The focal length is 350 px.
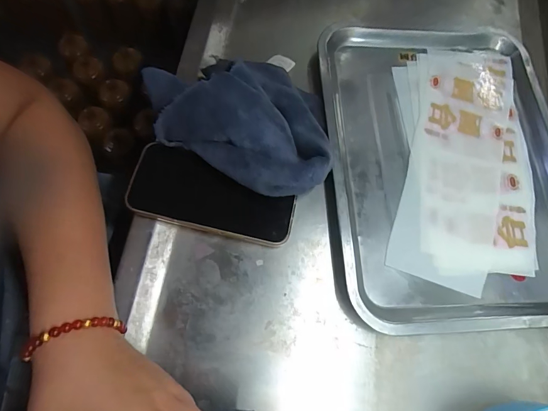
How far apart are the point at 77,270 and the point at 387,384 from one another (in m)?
0.27

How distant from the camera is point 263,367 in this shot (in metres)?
0.31

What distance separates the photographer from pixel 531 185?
404 millimetres

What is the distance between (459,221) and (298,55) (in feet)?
0.89

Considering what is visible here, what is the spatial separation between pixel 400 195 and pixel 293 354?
0.20 m

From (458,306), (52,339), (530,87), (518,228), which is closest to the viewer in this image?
(52,339)

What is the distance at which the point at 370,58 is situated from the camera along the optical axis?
0.43 metres

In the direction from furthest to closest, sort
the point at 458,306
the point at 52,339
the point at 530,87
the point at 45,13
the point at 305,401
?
1. the point at 45,13
2. the point at 530,87
3. the point at 458,306
4. the point at 305,401
5. the point at 52,339

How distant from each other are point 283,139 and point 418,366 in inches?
9.53

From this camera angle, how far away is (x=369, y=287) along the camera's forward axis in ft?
1.11

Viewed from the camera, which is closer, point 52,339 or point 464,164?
point 52,339

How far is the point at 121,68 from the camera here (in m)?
0.92

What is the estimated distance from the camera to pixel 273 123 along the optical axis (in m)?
0.33

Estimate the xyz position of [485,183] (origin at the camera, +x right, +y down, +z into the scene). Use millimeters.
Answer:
(231, -24, 394)

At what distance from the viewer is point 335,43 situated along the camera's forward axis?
42.9 cm

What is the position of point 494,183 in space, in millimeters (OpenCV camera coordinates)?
(241, -24, 395)

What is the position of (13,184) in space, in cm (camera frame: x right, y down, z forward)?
(-18.4, -1.5, 24.5)

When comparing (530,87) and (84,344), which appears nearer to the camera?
(84,344)

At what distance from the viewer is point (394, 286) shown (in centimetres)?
34.5

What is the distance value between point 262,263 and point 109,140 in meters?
0.67

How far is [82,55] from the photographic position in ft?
3.06

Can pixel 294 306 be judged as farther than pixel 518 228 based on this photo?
No

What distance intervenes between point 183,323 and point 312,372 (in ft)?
0.40
